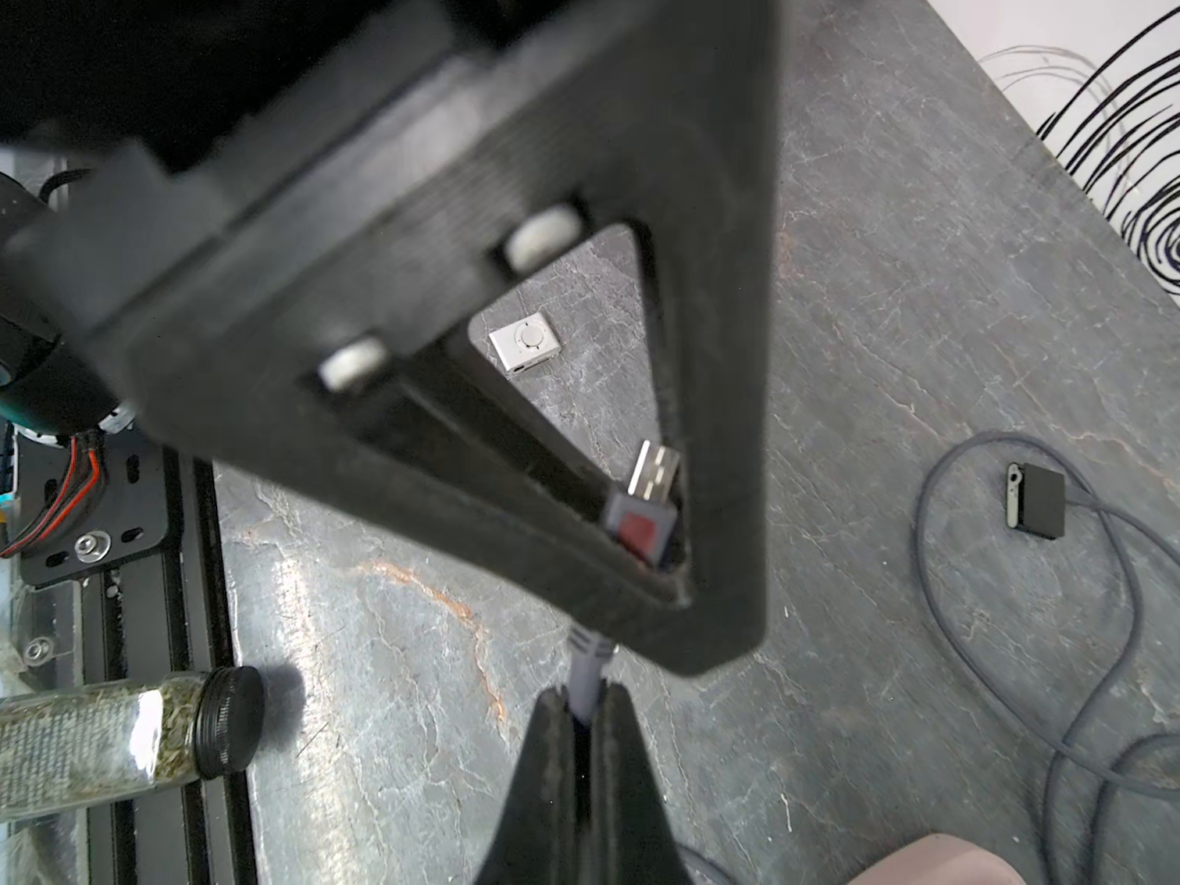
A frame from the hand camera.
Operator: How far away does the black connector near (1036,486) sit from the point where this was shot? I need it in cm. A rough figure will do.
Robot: 33 centimeters
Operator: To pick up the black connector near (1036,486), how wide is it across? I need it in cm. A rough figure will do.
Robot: 4 centimeters
